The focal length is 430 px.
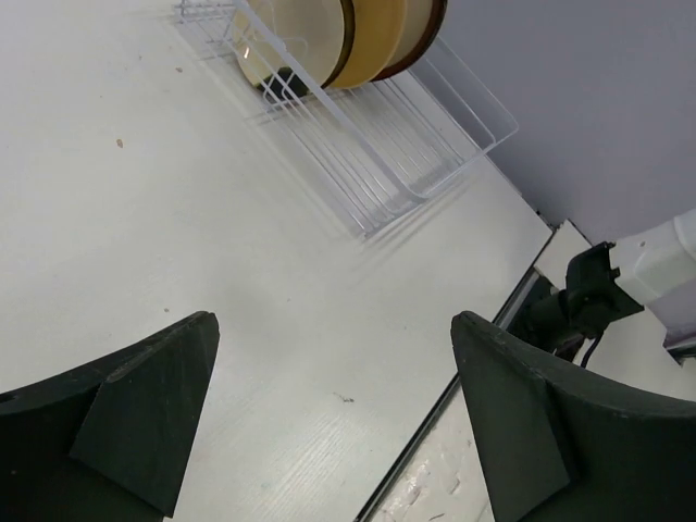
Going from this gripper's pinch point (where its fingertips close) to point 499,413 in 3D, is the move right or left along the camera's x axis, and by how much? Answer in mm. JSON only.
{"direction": "right", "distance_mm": 42}

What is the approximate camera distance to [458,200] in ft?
2.12

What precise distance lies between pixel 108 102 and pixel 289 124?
205 millimetres

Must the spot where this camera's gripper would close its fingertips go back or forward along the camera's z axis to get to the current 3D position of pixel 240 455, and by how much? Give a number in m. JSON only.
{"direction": "forward", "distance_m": 0.185}

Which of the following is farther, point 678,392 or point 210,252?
point 678,392

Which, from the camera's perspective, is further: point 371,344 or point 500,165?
point 500,165

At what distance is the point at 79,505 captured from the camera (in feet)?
0.25

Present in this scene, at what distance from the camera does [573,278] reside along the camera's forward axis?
1.665 ft

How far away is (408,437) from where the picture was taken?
1.364ft

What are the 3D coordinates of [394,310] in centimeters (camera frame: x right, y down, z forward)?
(4.9, 4.9, 48.2)

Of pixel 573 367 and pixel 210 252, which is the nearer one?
pixel 573 367

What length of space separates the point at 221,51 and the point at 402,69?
24.5cm

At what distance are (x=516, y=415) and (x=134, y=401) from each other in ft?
0.27

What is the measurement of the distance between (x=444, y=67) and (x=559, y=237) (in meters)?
0.37

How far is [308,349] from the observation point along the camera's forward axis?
0.41 meters

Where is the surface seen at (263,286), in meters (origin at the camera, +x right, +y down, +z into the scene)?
(-0.085, 0.019, 0.415)

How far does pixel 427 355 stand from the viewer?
1.564 ft

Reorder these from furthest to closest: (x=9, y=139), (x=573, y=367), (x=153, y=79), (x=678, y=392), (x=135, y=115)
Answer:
1. (x=678, y=392)
2. (x=153, y=79)
3. (x=135, y=115)
4. (x=9, y=139)
5. (x=573, y=367)

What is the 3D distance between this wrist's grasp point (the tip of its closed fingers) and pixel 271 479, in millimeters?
249

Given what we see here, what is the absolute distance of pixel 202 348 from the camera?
0.440 feet

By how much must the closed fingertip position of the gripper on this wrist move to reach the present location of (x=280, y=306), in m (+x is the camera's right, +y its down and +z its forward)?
(-0.063, 0.022, 0.263)

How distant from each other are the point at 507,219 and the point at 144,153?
0.54 metres

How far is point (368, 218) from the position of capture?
532mm

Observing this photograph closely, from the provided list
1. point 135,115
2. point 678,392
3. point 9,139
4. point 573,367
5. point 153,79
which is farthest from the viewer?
point 678,392

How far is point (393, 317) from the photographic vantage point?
47.8 centimetres

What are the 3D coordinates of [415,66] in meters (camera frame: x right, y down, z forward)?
(0.123, -0.379, 0.801)

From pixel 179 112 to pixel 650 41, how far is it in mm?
647
